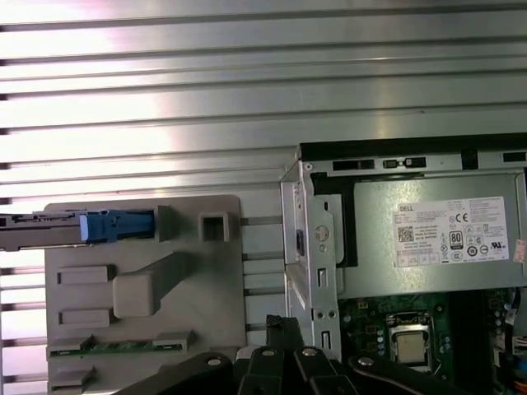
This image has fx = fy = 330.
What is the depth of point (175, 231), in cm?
36.2
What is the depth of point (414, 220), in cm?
21.5
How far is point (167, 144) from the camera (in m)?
0.372
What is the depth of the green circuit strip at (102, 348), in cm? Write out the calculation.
Real size ≈ 12.8 cm
Opposite edges: (56, 350), (181, 345)
Apparent size = √((181 − 56)² + (350 − 345)²) = 125 px
Distance = focal length × real size / apparent size = 330 × 12.8 / 125 = 33.8 cm
